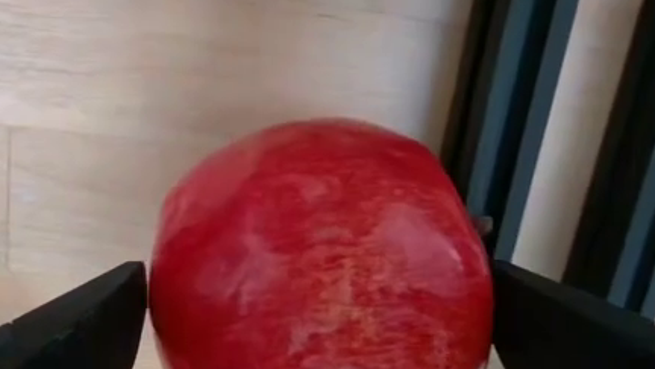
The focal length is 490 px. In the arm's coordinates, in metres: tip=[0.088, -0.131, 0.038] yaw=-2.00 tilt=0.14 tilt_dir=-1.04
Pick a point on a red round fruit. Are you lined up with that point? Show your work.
Red round fruit: pixel (322, 286)
Going straight down, the gripper lands at: (311, 279)
Error right in the picture ~ -0.003 m
Error up in the picture ~ 0.010 m
Picture right, in the arm's axes = (cos(yaw), sin(yaw)) = (cos(-2.00), sin(-2.00)) = (-0.416, -0.909)
Picture up, in the arm's axes = (-sin(yaw), cos(yaw)) = (0.909, -0.416)
Move = error right * picture right + error up * picture up = -0.003 * (-0.416, -0.909) + 0.010 * (0.909, -0.416) = (0.010, -0.001) m
New position = tip + move = (0.088, -0.131) + (0.010, -0.001) = (0.098, -0.132) m
Length of the move = sqrt(0.010**2 + (-0.001)**2) = 0.010 m
Lined up (within 0.02 m)? 0.010 < 0.02, so yes
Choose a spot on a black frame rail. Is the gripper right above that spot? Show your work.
Black frame rail: pixel (626, 148)
Going straight down, the gripper lands at: (311, 279)
Error right in the picture ~ 0.106 m
Error up in the picture ~ 0.022 m
Picture right, in the arm's axes = (cos(yaw), sin(yaw)) = (cos(-2.00), sin(-2.00)) = (-0.416, -0.909)
Picture up, in the arm's axes = (-sin(yaw), cos(yaw)) = (0.909, -0.416)
Move = error right * picture right + error up * picture up = 0.106 * (-0.416, -0.909) + 0.022 * (0.909, -0.416) = (-0.024, -0.106) m
New position = tip + move = (0.088, -0.131) + (-0.024, -0.106) = (0.064, -0.237) m
Length of the move = sqrt((-0.024)**2 + (-0.106)**2) = 0.109 m
Lined up (within 0.02 m)? 0.109 >= 0.02, so no
